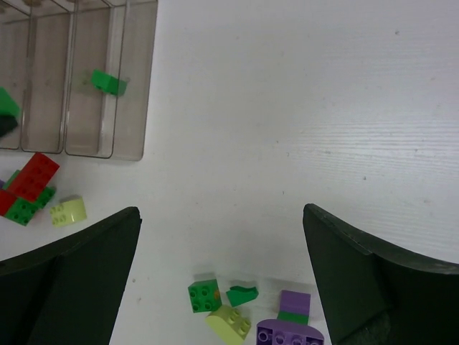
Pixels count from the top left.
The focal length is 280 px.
how much to nudge the hand left or right for the green brick at pixel column 204, row 292
Options: left 2.6 centimeters | right 2.6 centimeters
left 2.6 centimeters
Which of the thin green lego at pixel column 115, row 86 and the red plastic two-by-four lego brick at pixel column 31, row 181 is closer to the fingertips of the robot arm?
Options: the red plastic two-by-four lego brick | the thin green lego
the thin green lego
Estimate depth: the green brick at pixel column 204, row 292.
Options: 19.0 centimeters | 58.8 centimeters | 33.4 centimeters | 103.4 centimeters
33.4 centimeters
